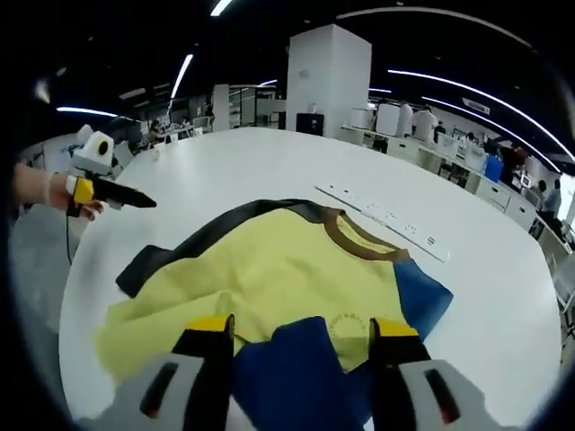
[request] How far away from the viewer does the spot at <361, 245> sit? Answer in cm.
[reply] 23.4 centimetres
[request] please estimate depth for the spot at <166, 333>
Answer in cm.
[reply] 10.0 centimetres
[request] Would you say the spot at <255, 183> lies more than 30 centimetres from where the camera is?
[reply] yep
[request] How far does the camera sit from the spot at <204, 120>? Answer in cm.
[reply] 368.0 centimetres
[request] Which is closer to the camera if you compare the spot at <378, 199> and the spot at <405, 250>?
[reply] the spot at <405, 250>
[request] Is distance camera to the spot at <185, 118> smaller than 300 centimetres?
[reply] nope
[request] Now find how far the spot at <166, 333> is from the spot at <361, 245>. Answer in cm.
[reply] 23.1 centimetres
